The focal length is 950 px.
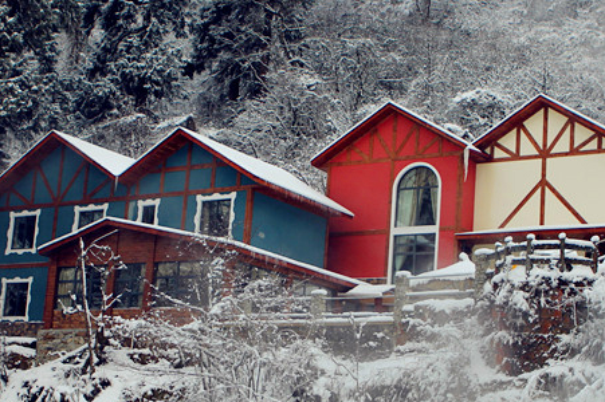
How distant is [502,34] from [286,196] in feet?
79.3

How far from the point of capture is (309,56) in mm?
42235

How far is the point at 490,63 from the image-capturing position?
42.6m

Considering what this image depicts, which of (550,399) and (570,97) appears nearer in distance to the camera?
(550,399)

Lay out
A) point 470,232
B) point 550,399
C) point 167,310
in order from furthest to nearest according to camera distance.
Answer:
point 470,232 > point 167,310 > point 550,399

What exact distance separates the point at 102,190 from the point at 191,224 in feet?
13.3

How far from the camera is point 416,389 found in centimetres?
1732

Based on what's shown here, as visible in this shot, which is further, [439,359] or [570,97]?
[570,97]

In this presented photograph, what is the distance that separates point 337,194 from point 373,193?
128cm

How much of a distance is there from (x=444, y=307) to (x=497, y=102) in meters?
20.4

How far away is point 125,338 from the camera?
2137 centimetres

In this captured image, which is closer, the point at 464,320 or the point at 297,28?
the point at 464,320

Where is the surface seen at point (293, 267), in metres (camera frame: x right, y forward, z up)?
(-0.23, 23.35, -1.65)

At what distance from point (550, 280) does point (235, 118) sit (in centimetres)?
2456

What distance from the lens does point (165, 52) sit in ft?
128

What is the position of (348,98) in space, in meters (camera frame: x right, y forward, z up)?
(1.96, 40.97, 4.39)

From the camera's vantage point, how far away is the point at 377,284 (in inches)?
1079

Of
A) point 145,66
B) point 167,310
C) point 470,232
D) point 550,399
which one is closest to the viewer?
point 550,399

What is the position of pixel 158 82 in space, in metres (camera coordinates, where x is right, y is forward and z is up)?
(-5.83, 38.83, 4.80)

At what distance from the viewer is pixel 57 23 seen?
2575cm

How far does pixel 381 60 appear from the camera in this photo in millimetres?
42645

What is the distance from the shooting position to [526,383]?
16.4 metres

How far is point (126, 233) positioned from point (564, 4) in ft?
114
